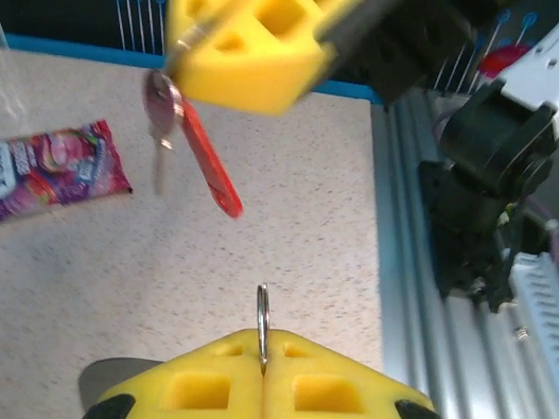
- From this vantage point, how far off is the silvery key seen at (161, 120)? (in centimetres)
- The distance from the camera to the silvery key seen at (161, 120) is 10.3 cm.
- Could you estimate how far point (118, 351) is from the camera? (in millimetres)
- From the lens, point (118, 351) is about 320 mm away.
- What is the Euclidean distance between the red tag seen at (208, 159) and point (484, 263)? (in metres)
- The distance separating the red tag seen at (208, 159) and point (484, 263) is roughly 0.373 m.
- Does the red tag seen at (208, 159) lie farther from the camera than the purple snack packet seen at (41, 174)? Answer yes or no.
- No.
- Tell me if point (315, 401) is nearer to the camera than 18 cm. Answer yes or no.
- Yes.
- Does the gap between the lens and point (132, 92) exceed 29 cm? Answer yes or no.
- Yes.
